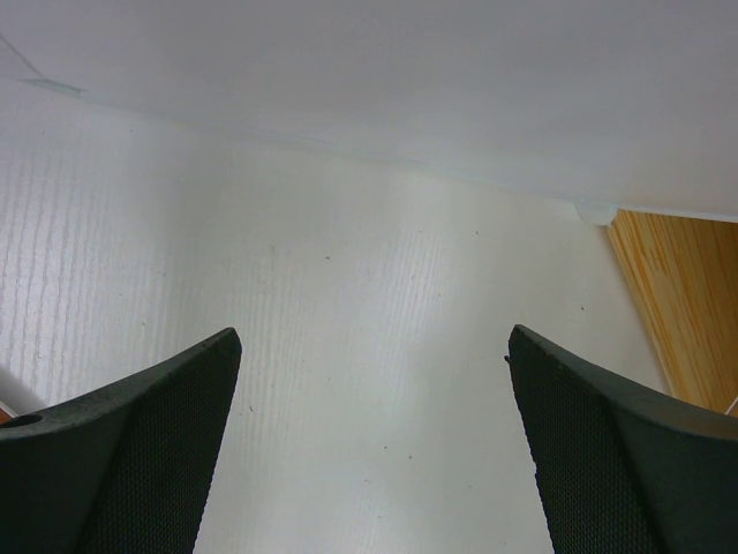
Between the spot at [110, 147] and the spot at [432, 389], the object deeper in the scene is the spot at [432, 389].
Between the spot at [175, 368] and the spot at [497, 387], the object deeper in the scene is the spot at [497, 387].
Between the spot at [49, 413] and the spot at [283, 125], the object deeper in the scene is the spot at [283, 125].
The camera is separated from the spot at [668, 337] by 48 centimeters.
